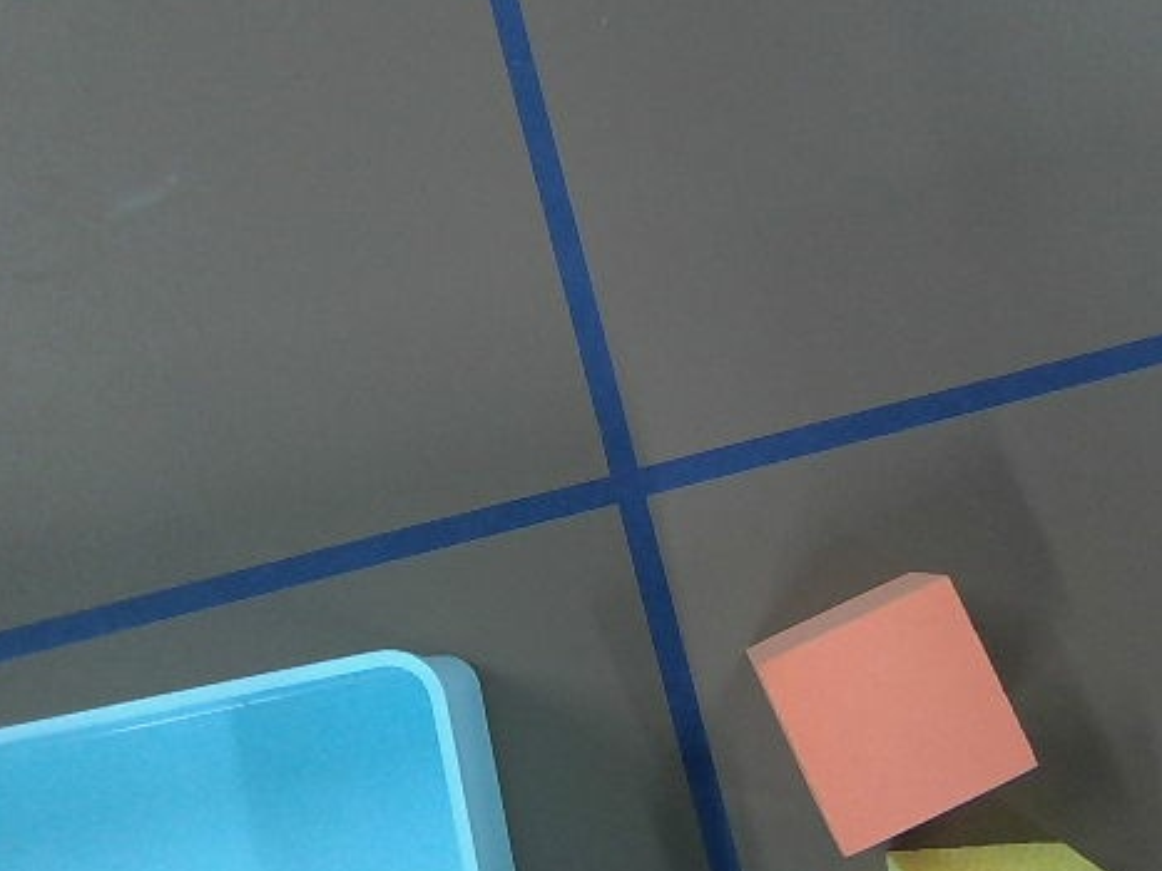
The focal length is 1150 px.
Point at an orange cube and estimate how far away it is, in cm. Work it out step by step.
Position in the image: (884, 693)
Endpoints: (795, 753), (989, 663)
Apparent size = √((989 − 795)² + (753 − 663)²) = 214 px
Actual size ≈ 6.2 cm
Distance from the camera = focal length × actual size / apparent size = 1150 × 6.2 / 214 = 33.3 cm
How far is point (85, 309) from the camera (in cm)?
41.1
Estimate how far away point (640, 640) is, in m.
0.40
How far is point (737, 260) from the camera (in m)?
0.41
